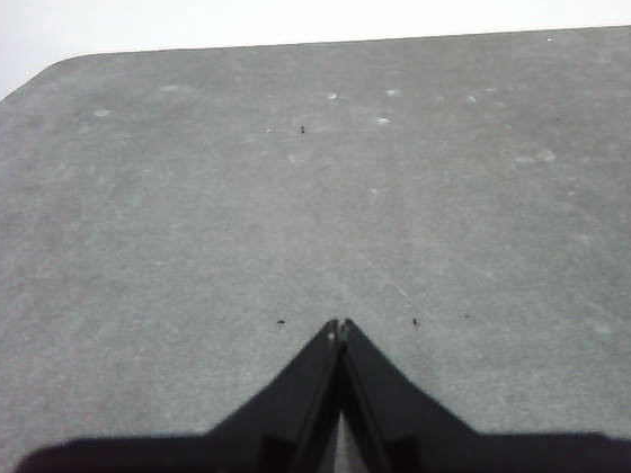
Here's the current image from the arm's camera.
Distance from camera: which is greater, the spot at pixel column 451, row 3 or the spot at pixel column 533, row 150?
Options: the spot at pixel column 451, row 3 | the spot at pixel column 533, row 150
the spot at pixel column 451, row 3

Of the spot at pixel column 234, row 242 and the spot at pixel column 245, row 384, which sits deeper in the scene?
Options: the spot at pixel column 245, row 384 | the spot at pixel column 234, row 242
the spot at pixel column 234, row 242

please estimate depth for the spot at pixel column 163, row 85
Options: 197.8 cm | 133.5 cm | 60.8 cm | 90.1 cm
60.8 cm

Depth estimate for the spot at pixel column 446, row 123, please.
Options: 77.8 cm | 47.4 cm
47.4 cm

